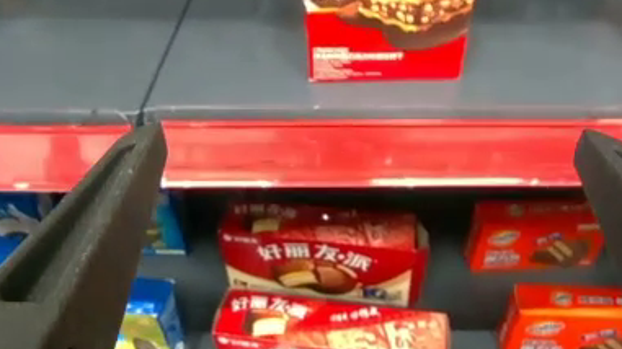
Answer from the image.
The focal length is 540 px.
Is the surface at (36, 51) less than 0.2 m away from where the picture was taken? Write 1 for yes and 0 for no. 0
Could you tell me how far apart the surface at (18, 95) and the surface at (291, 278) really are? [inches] Best guess: 16.4 in.
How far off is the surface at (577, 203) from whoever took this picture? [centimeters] Close to 64.8 cm.
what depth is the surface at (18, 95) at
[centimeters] Around 33.7 cm.
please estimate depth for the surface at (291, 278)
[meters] Somewhere near 0.679 m.
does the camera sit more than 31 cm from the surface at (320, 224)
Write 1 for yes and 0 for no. 1
